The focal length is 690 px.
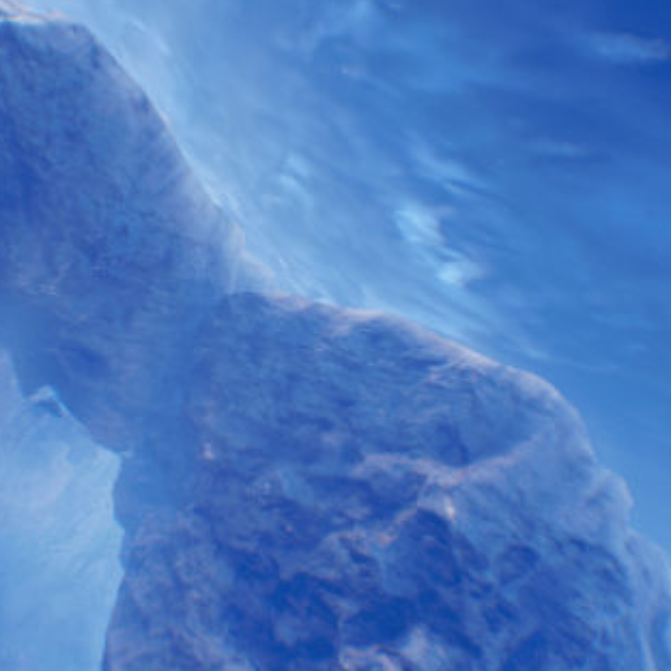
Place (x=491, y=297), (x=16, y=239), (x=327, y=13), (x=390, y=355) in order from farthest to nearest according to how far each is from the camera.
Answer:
(x=491, y=297) > (x=327, y=13) > (x=390, y=355) > (x=16, y=239)

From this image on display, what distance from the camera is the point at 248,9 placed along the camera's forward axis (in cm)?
1321

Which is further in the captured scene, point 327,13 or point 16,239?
point 327,13

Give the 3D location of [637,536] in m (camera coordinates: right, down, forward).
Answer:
(3.95, 2.62, 10.13)

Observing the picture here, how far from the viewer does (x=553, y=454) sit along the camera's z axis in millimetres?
9333

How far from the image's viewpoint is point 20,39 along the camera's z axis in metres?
7.53

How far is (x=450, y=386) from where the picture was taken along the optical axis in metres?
9.50

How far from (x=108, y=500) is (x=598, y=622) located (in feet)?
52.4

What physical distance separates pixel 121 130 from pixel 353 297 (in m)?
12.9

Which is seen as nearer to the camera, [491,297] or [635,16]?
[635,16]

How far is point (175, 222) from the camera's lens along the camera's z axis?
30.3 feet

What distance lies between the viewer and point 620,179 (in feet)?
32.9

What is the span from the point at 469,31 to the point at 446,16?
0.42m

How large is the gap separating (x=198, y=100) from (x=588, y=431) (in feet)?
41.9

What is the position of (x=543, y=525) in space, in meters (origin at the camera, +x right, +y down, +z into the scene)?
(2.38, 2.20, 8.79)

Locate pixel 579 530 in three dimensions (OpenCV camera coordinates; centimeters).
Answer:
(285, 228, 898)

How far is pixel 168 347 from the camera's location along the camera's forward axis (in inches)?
404

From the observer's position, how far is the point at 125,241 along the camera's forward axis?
8.85 meters

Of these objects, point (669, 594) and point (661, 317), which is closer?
point (669, 594)

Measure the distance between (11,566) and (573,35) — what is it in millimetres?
17640

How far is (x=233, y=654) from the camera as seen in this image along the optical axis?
8354 mm

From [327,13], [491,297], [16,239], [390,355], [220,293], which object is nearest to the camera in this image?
[16,239]

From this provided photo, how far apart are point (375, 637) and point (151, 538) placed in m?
4.29
